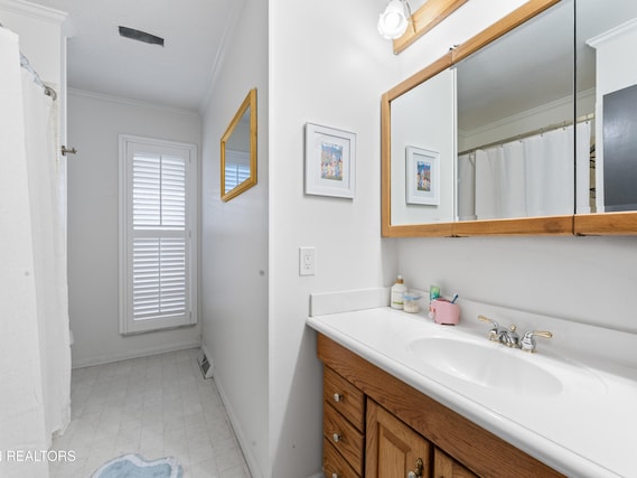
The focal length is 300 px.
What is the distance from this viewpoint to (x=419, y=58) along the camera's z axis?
1.44m

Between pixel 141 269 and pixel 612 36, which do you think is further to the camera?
pixel 141 269

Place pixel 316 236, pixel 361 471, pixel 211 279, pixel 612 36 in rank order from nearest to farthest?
pixel 612 36 < pixel 361 471 < pixel 316 236 < pixel 211 279

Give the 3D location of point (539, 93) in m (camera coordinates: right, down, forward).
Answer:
(0.73, -0.48, 0.95)

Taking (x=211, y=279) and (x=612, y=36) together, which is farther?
(x=211, y=279)

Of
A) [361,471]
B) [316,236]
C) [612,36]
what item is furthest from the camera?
[316,236]

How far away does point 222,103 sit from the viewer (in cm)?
229

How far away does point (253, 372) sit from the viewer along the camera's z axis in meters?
1.48

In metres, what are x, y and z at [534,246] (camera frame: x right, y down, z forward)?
(0.75, 0.03, 0.99)

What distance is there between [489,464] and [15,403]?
1.43 meters

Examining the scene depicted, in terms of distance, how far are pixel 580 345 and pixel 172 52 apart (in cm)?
287

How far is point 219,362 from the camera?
7.60ft

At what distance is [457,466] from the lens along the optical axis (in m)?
0.67

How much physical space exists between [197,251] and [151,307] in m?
0.69

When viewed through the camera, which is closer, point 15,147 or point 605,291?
point 605,291

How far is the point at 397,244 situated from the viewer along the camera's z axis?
1.57m

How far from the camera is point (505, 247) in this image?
108 cm

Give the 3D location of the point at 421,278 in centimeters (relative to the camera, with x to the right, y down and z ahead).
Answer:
(50, 19, 143)

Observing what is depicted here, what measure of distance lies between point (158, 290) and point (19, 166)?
2.23 meters

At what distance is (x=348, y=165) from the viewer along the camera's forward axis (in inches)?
55.4

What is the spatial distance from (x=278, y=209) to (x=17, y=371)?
40.6 inches

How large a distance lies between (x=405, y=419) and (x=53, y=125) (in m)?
2.31

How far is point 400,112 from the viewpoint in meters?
1.44
